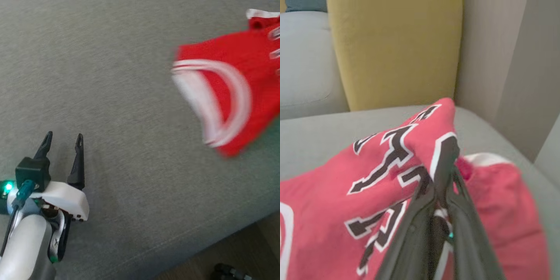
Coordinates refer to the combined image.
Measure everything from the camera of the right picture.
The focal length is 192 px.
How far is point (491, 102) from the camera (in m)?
0.457
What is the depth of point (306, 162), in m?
0.267
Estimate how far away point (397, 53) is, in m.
0.438
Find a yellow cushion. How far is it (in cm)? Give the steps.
Position in the image: (396, 50)
Edges: (336, 55), (459, 55)
Size in the image = 459 - 336 = 123 px
Physical size ≈ 30.3 cm
Depth = focal length · physical size / size in the image = 192 · 30.3 / 123 = 47.3 cm
